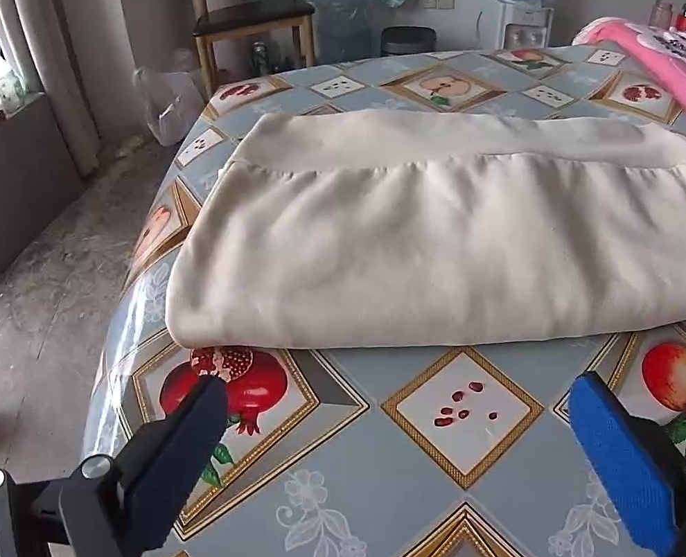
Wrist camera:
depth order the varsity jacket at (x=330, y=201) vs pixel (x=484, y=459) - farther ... not in view
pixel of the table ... (x=466, y=429)
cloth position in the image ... (x=450, y=237)
